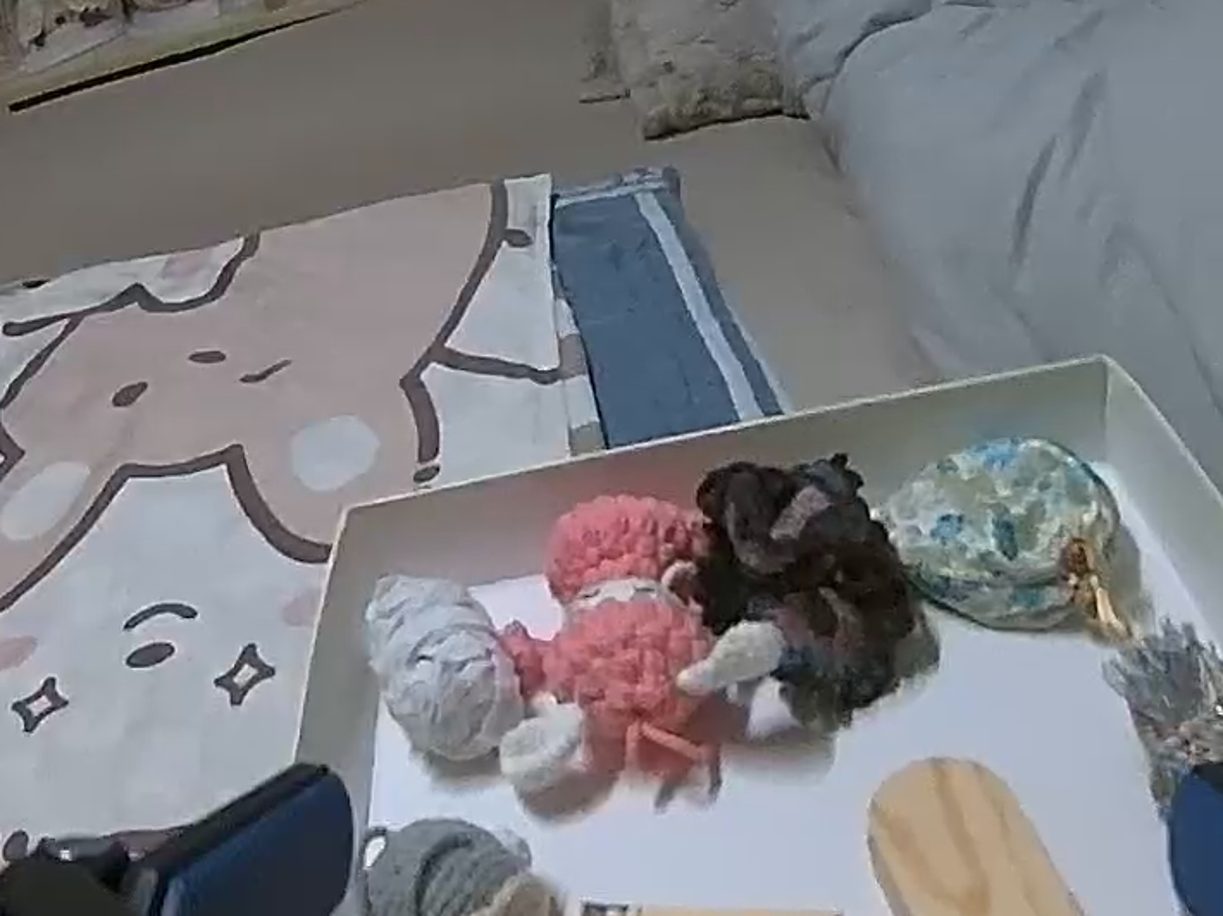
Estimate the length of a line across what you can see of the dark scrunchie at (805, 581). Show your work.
Real size ≈ 9.3 cm
Edge pixels: (739, 462), (860, 708)
Size in the image = √((860 - 739)² + (708 - 462)²) = 274 px
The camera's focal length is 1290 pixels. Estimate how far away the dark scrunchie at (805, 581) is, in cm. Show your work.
Distance from the camera = focal length × real size / size in the image = 1290 × 9.3 / 274 = 43.8 cm
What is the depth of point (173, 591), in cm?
53.4
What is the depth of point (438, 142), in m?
0.964
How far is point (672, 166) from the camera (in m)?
0.884
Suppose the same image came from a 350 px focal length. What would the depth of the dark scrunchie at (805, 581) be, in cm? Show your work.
Distance from the camera = focal length × real size / size in the image = 350 × 9.3 / 274 = 11.9 cm
